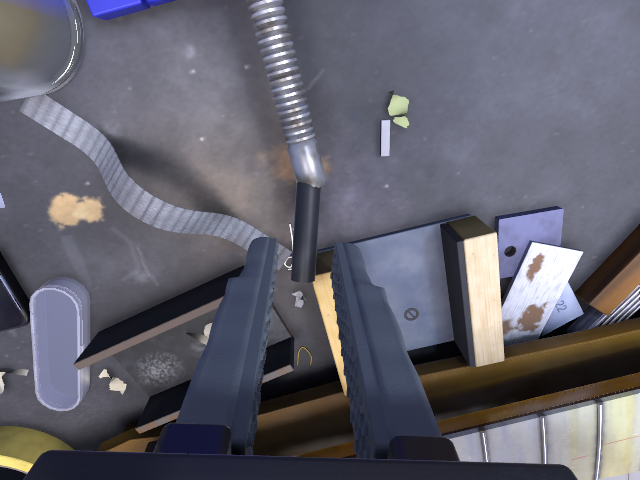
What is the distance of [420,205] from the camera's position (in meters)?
0.213

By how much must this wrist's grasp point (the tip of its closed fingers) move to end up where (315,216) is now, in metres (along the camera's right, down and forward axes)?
(0.005, -0.018, 0.004)

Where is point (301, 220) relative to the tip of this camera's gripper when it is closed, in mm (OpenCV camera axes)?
(-2, -16, 3)

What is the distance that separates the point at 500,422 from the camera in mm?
197

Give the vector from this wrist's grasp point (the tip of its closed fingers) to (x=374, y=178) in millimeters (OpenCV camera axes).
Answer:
(36, -41, 38)

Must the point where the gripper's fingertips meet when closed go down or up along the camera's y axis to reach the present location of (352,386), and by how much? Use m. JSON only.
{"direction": "down", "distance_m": 0.030}

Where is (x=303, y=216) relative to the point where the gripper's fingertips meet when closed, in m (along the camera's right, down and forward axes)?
(-0.001, -0.018, 0.002)

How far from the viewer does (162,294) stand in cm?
22.7

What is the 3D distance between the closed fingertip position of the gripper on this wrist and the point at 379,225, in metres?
0.065

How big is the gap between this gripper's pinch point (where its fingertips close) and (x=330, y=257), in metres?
0.041

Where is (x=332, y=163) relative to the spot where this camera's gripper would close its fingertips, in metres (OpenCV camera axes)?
(0.013, -0.048, 0.033)

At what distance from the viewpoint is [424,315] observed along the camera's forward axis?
237 mm

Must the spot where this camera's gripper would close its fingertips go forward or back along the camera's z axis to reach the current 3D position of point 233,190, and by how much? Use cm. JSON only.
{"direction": "forward", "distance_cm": 3.6}

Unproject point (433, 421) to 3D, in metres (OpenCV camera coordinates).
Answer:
(0.024, 0.038, 0.080)

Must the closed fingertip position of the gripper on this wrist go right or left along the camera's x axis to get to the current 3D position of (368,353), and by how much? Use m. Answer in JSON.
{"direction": "right", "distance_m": 0.019}

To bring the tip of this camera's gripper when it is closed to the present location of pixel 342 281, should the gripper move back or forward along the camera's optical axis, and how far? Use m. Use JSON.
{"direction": "back", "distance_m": 0.034}

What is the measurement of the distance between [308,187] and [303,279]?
0.136 ft

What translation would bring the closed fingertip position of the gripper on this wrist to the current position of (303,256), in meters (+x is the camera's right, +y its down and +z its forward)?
(-0.001, 0.000, 0.005)
